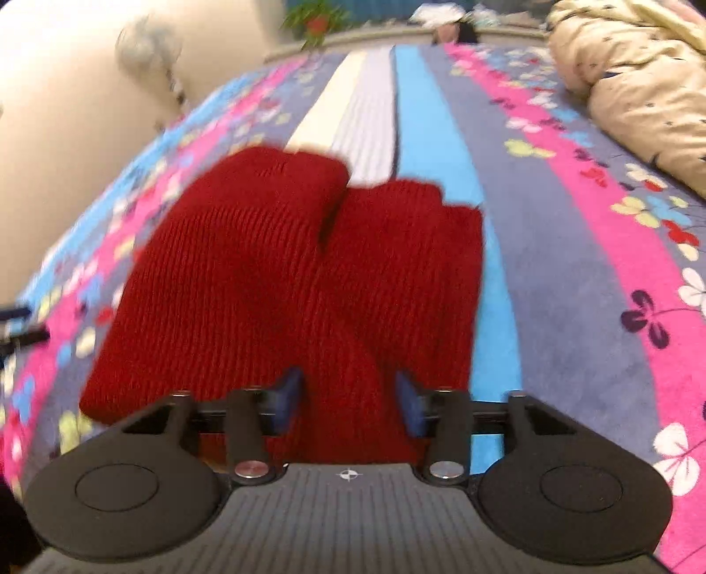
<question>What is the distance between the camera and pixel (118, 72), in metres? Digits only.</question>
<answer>1.275</answer>
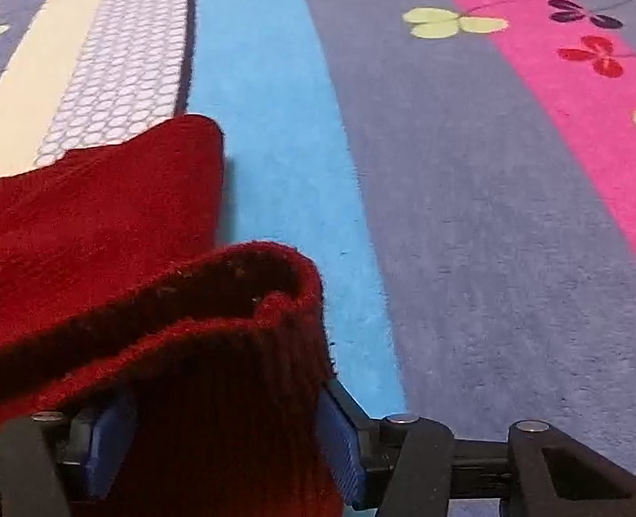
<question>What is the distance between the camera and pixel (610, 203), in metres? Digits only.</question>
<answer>0.276</answer>
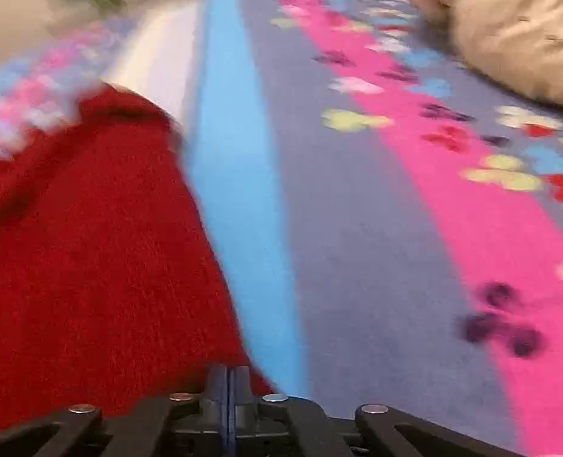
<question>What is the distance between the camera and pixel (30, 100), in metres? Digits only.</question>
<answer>0.909</answer>
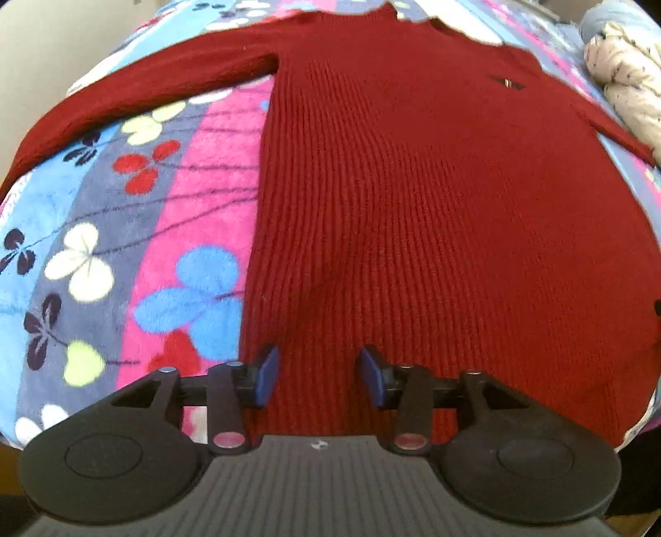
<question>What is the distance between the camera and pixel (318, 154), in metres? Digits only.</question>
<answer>0.203</answer>
